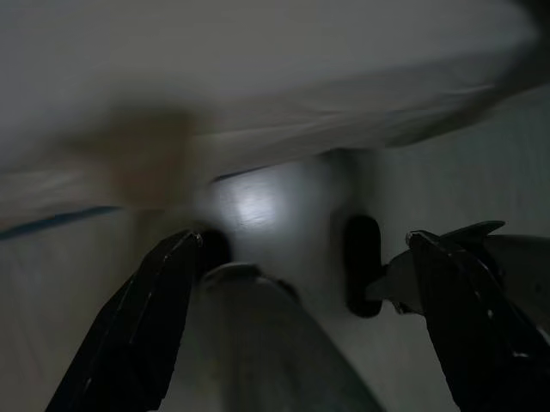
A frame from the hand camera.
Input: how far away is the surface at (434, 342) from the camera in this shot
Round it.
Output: 4 in
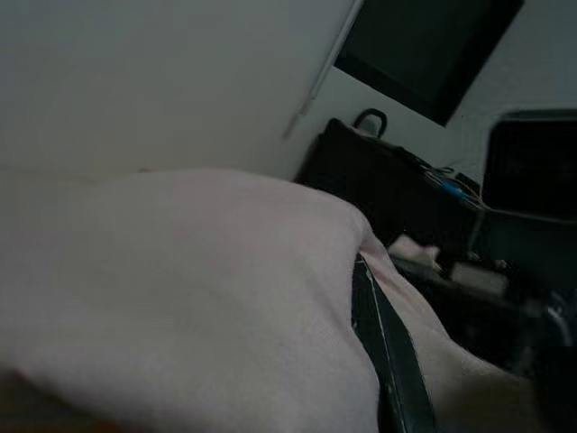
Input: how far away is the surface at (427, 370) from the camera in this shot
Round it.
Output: 3 in
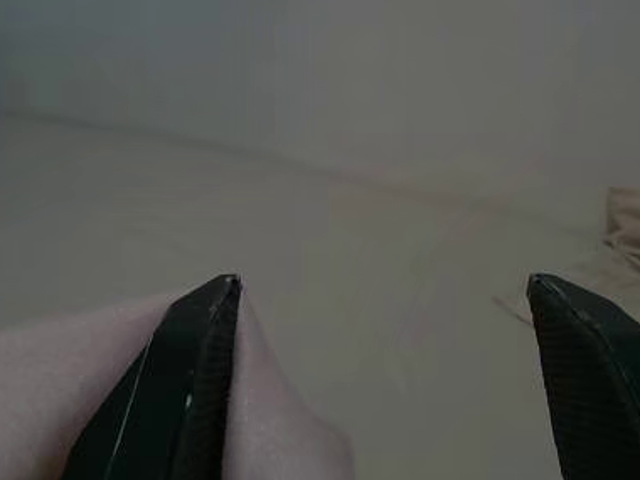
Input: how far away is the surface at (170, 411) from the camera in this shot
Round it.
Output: 3 in
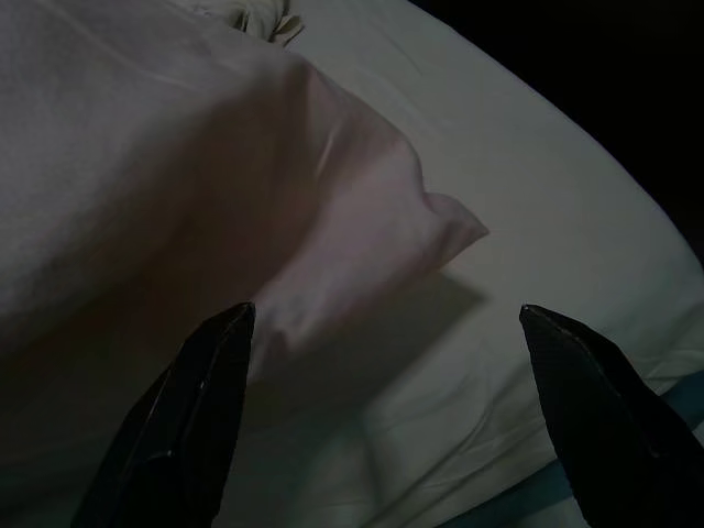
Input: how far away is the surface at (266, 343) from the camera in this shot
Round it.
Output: 5 in
